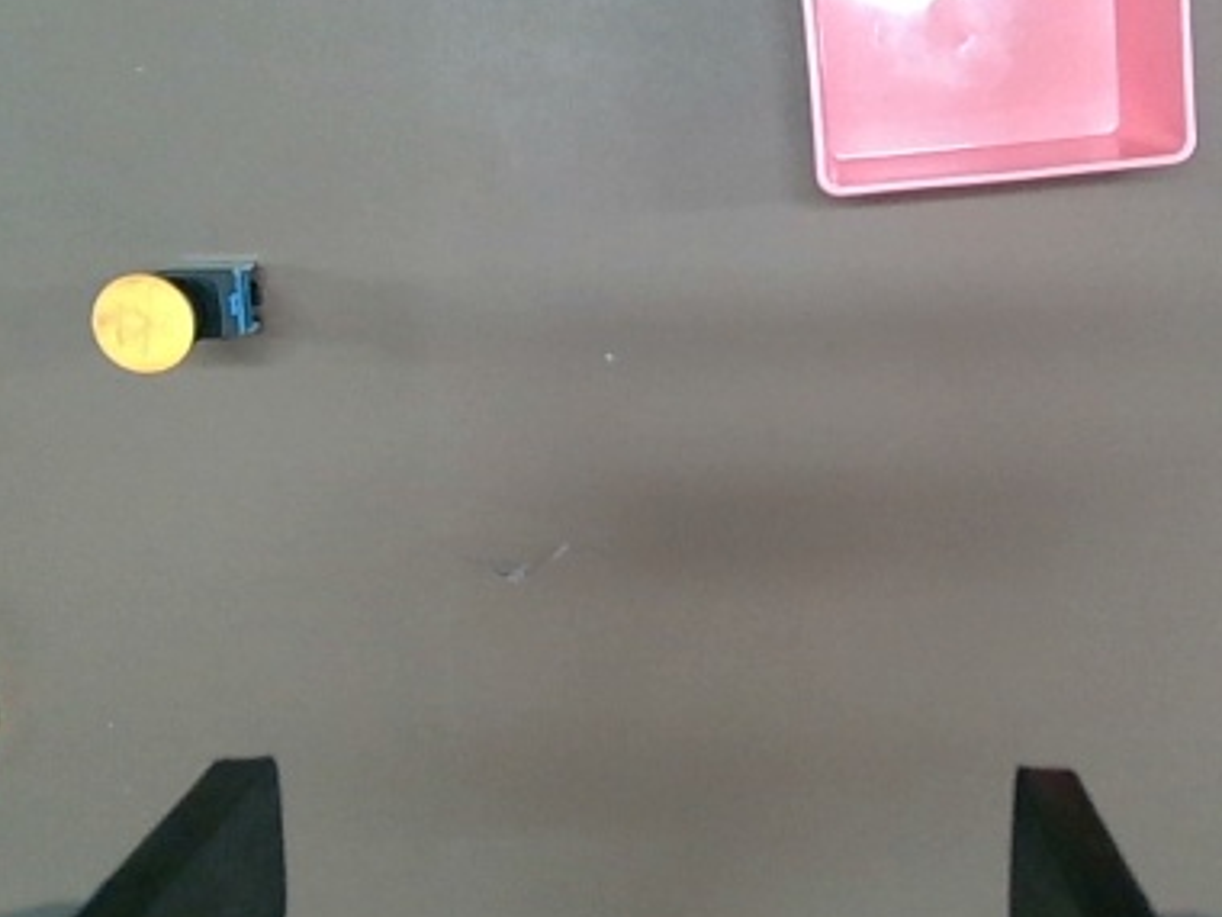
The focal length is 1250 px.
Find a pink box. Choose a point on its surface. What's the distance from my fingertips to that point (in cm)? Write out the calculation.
Where the fingertips would meet: pixel (659, 799), depth ~ 16.4 cm
Pink box: pixel (995, 27), depth ~ 53.2 cm
Forward = object depth - fingertip depth = 53.2 - 16.4 = 36.8 cm
Right of the fingertips ~ 11.9 cm
Down from the fingertips ~ -19.6 cm
Distance = sqrt(forward**2 + right**2 + down**2) = sqrt(36.8**2 + 11.9**2 + (-19.6)**2) = 43.4 cm
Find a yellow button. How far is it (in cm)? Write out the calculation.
Location: (143, 323)
Edge pixels: (94, 323), (194, 323)
Span in the image = 194 - 94 = 100 px
Actual span ~ 3.8 cm
Distance = focal length * actual span / span in the image = 1250 * 3.8 / 100 = 47.5 cm
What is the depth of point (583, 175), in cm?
54.6
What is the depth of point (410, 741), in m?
0.59
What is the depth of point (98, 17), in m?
0.53
